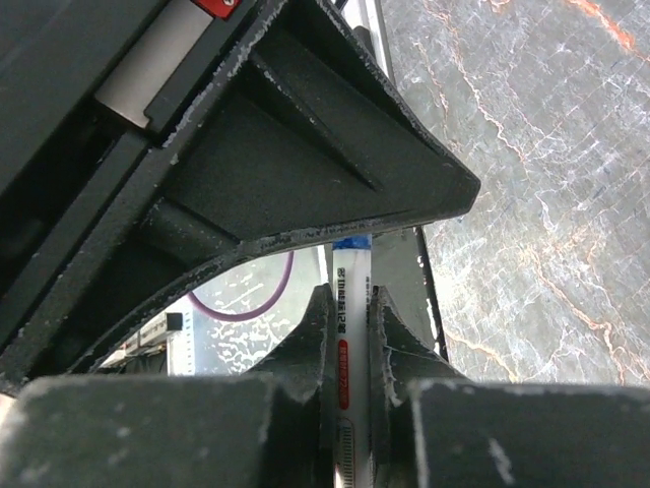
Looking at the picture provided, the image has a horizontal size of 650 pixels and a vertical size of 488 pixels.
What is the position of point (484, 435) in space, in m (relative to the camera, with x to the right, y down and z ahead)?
(0.011, 0.014, 0.030)

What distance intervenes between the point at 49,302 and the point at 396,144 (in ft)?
0.28

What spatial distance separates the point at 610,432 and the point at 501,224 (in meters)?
0.27

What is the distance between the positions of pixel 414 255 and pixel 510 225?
84mm

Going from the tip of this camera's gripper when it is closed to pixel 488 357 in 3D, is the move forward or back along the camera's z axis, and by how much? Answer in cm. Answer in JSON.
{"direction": "forward", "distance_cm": 13.4}

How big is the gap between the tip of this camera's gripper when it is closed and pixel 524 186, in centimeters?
17.7

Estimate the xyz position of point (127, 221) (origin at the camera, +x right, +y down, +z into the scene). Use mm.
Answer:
(-36, -4, 83)

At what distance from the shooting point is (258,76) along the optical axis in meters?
0.10

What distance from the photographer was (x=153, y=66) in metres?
0.09

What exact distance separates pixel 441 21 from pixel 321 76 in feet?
0.92

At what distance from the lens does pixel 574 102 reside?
25.0 centimetres

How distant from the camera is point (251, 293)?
0.55 metres

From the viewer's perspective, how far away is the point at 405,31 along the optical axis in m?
0.37

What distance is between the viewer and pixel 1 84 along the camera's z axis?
0.07 m

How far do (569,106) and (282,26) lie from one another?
21.7 cm

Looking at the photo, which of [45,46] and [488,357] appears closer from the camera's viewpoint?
[45,46]

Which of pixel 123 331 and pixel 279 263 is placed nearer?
pixel 123 331

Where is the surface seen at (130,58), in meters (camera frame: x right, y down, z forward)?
(-0.035, -0.034, 0.083)

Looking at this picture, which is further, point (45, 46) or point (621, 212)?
point (621, 212)

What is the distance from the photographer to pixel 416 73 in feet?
1.17

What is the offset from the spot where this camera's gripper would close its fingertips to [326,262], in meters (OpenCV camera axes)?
(-0.008, 0.001, 0.279)

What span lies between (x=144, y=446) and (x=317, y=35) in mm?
99

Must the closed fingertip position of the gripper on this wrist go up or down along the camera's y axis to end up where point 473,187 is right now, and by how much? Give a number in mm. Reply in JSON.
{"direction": "up", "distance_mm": 35}

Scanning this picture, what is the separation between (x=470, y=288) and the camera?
0.30 m

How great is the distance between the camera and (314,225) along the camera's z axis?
0.352 feet

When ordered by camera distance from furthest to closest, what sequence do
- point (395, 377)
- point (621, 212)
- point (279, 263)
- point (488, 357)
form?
point (279, 263)
point (488, 357)
point (621, 212)
point (395, 377)

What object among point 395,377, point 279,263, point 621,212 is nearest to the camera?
point 395,377
